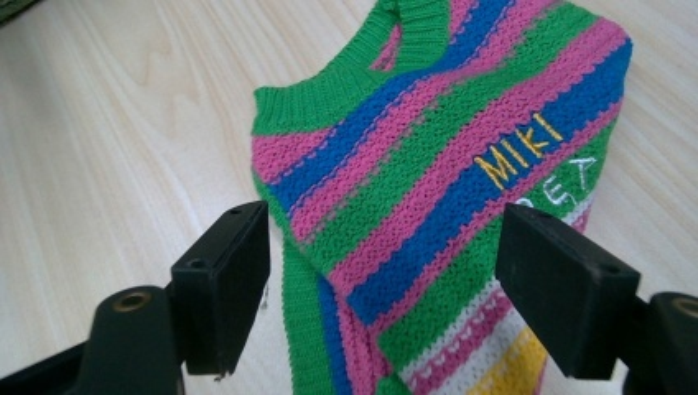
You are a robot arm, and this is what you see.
1. how far away is the ribbed green collar at x=417, y=32 from the camera in this shot
171 millimeters
2. Depth reading at the surface at x=680, y=186?
147 millimeters
3. What is the depth value of the surface at x=358, y=114?
153 millimeters
4. What's the 3D distance the ribbed green collar at x=417, y=32 to the surface at x=358, y=114?
56 millimeters
5. Depth of the surface at x=344, y=306 from the viewer?
153 millimeters
